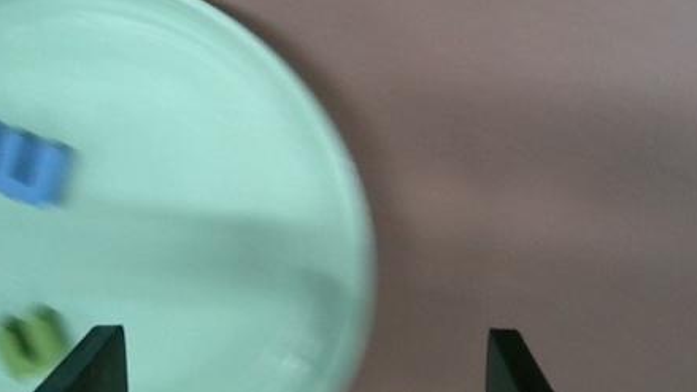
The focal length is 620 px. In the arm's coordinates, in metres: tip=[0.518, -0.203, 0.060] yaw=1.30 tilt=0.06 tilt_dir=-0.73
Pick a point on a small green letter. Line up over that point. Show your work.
Small green letter: at (30, 343)
Going straight down, the gripper lands at: (319, 287)
Error right in the picture ≈ -0.110 m
Error up in the picture ≈ -0.025 m
Picture right, in the arm's axes = (cos(yaw), sin(yaw)) = (cos(1.30), sin(1.30)) = (0.267, 0.964)
Picture up, in the arm's axes = (-sin(yaw), cos(yaw)) = (-0.964, 0.267)
Move = error right * picture right + error up * picture up = -0.110 * (0.267, 0.964) + (-0.025) * (-0.964, 0.267) = (-0.005, -0.113) m
New position = tip + move = (0.518, -0.203) + (-0.005, -0.113) = (0.513, -0.316) m
Distance to move = sqrt((-0.005)^2 + (-0.113)^2) = 0.113 m
Lined up before moving (within 0.02 m)? 0.113 >= 0.02, so no
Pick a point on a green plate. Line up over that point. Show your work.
Green plate: at (308, 156)
Going straight down, the gripper lands at: (319, 287)
Error right in the picture ≈ -0.002 m
Error up in the picture ≈ 0.047 m
Picture right, in the arm's axes = (cos(yaw), sin(yaw)) = (cos(1.30), sin(1.30)) = (0.267, 0.964)
Picture up, in the arm's axes = (-sin(yaw), cos(yaw)) = (-0.964, 0.267)
Move = error right * picture right + error up * picture up = -0.002 * (0.267, 0.964) + 0.047 * (-0.964, 0.267) = (-0.046, 0.011) m
New position = tip + move = (0.518, -0.203) + (-0.046, 0.011) = (0.472, -0.192) m
Distance to move = sqrt((-0.046)^2 + 0.011^2) = 0.047 m
Lined up before moving (within 0.02 m)? 0.047 >= 0.02, so no
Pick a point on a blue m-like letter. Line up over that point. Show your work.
Blue m-like letter: at (13, 159)
Going straight down, the gripper lands at: (319, 287)
Error right in the picture ≈ -0.106 m
Error up in the picture ≈ 0.046 m
Picture right, in the arm's axes = (cos(yaw), sin(yaw)) = (cos(1.30), sin(1.30)) = (0.267, 0.964)
Picture up, in the arm's axes = (-sin(yaw), cos(yaw)) = (-0.964, 0.267)
Move = error right * picture right + error up * picture up = -0.106 * (0.267, 0.964) + 0.046 * (-0.964, 0.267) = (-0.073, -0.090) m
New position = tip + move = (0.518, -0.203) + (-0.073, -0.090) = (0.445, -0.293) m
Distance to move = sqrt((-0.073)^2 + (-0.090)^2) = 0.116 m
Lined up before moving (within 0.02 m)? 0.116 >= 0.02, so no
